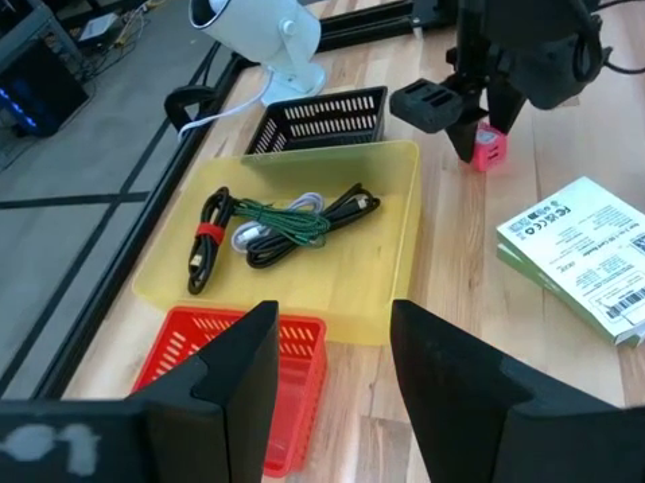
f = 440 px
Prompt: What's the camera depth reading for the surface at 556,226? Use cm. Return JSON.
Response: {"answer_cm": 34.2}

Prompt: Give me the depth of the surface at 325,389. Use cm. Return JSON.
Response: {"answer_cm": 35.4}

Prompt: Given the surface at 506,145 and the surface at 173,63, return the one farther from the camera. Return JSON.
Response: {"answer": "surface at 173,63"}

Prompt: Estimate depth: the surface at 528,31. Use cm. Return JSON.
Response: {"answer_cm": 27.2}

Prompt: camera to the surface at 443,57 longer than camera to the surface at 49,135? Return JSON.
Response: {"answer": false}

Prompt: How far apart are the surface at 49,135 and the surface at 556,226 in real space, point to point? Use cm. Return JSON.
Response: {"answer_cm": 339.6}

